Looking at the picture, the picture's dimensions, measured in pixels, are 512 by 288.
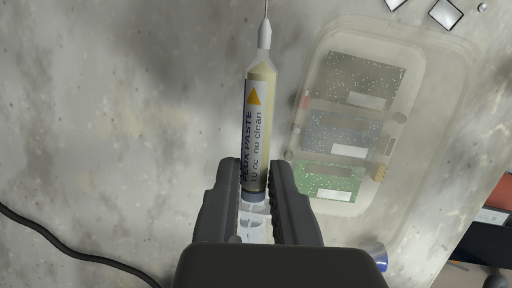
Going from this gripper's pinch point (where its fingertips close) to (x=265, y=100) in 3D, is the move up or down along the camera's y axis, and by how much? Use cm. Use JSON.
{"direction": "up", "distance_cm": 3.6}

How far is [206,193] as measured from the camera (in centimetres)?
12.5

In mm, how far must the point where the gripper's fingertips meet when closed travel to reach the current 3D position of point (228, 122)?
83

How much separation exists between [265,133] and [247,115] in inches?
0.50

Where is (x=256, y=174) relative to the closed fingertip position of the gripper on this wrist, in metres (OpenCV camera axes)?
(0.001, 0.000, -0.013)

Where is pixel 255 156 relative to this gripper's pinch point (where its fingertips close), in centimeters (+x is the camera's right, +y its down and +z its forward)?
(0.1, -0.9, -1.7)

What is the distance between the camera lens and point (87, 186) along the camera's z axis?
0.262 metres

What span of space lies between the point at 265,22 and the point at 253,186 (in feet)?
0.263

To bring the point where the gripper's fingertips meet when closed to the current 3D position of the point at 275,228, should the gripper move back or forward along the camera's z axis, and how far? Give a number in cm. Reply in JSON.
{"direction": "back", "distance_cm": 4.9}

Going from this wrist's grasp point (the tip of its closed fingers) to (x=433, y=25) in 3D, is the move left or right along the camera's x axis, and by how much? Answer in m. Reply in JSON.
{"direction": "right", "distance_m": 0.127}

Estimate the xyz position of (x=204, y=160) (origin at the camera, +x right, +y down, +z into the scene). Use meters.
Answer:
(-0.044, 0.014, 0.254)

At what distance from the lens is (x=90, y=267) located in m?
0.299

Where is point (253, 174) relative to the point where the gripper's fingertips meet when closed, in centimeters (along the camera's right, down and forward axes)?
(0.0, 0.0, -1.3)

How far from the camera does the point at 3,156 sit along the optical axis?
250 millimetres

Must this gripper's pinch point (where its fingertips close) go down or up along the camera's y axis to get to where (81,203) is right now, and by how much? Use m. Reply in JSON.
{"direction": "down", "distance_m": 0.038}

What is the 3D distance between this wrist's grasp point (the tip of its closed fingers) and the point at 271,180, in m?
0.021

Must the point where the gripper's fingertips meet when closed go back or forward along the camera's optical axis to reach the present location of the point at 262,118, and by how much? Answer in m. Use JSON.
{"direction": "back", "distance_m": 0.023}

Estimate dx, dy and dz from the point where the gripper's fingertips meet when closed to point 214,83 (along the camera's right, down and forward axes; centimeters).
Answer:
(-3.1, -6.2, 6.0)

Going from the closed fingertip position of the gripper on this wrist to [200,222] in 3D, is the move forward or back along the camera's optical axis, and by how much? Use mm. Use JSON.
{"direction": "back", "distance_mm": 62}
